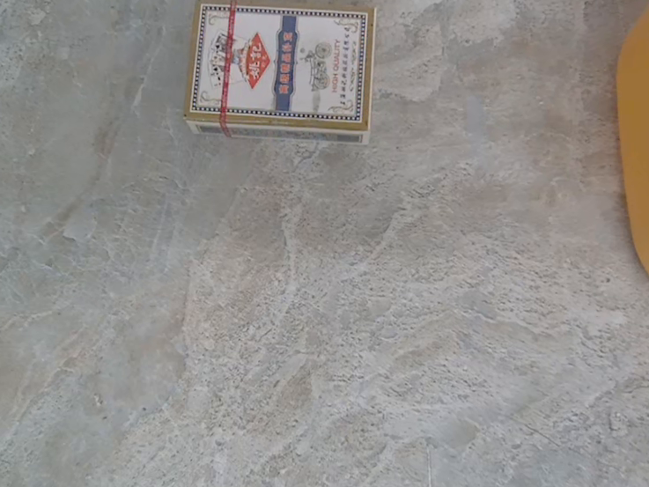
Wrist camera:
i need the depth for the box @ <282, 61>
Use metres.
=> 0.28
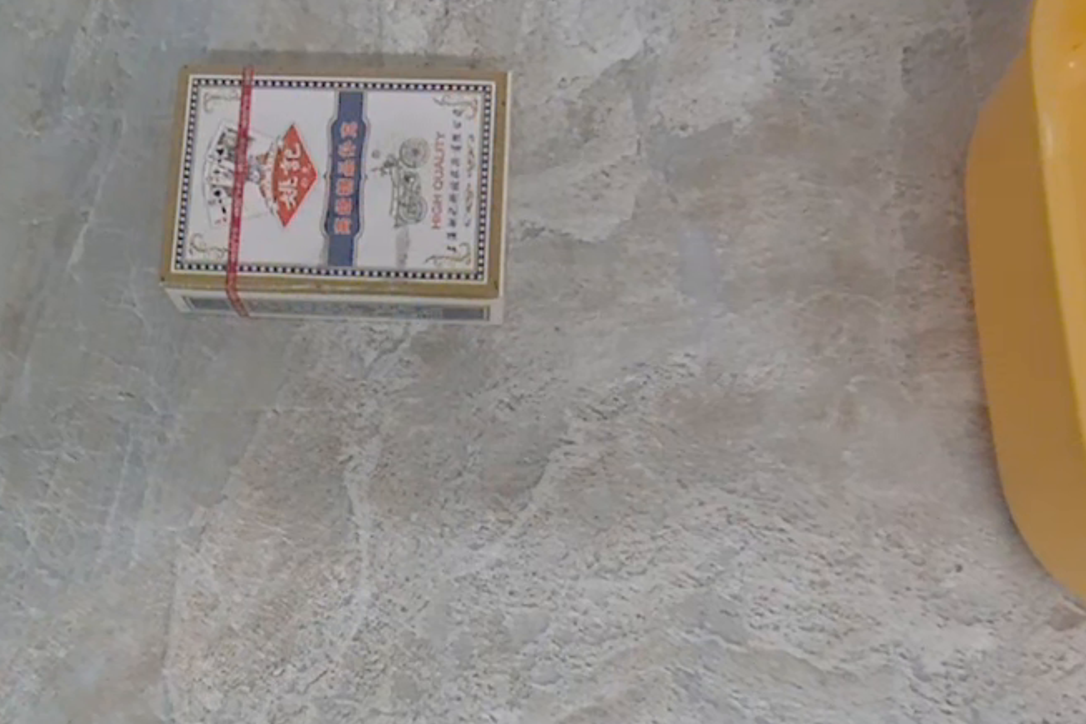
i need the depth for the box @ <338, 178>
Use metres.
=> 0.28
